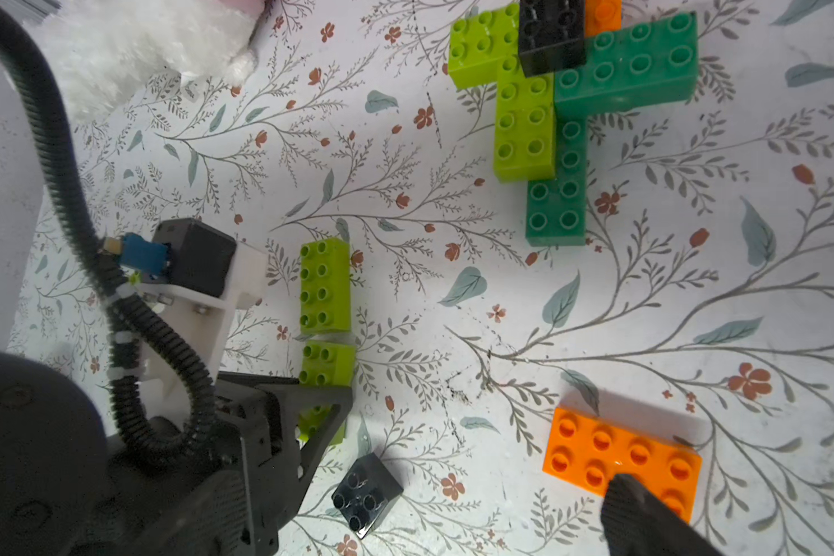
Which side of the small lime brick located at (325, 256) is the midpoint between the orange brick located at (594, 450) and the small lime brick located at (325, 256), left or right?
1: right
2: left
1
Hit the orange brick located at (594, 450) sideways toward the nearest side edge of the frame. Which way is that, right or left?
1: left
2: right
2
